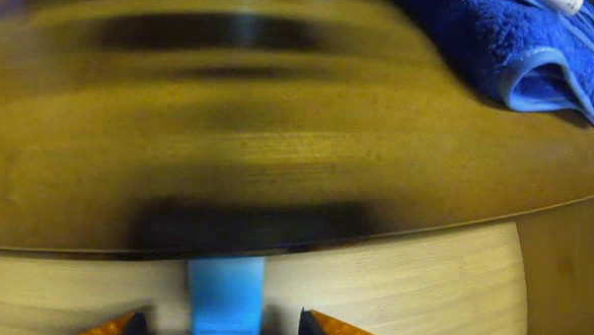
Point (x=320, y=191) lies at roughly 8.7 cm from the camera.
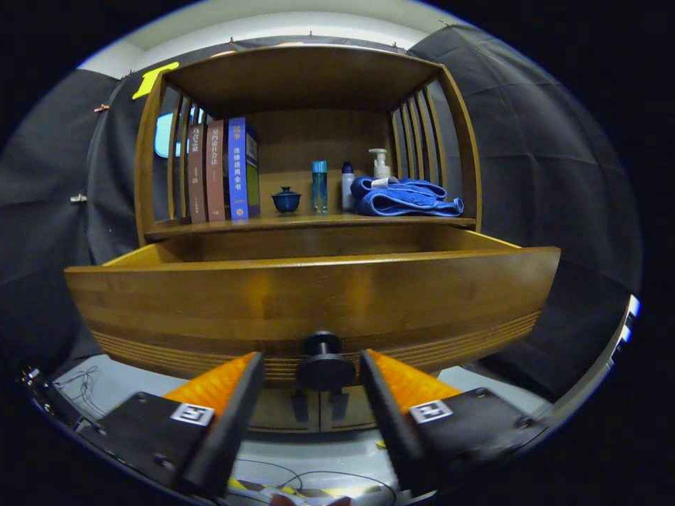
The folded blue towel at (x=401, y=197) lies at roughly 35.3 cm from the camera.
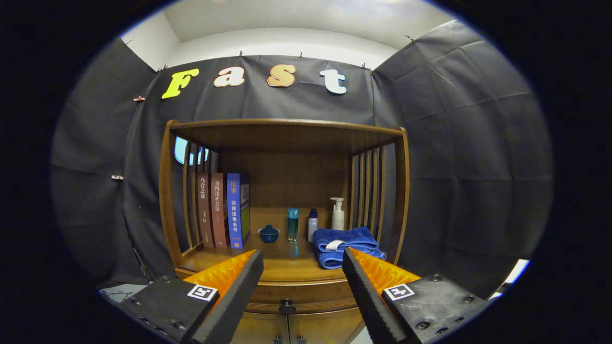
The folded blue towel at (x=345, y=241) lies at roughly 41.3 cm from the camera.
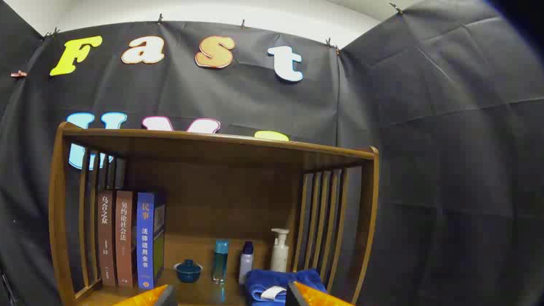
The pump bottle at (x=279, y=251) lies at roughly 57.5 cm from the camera.
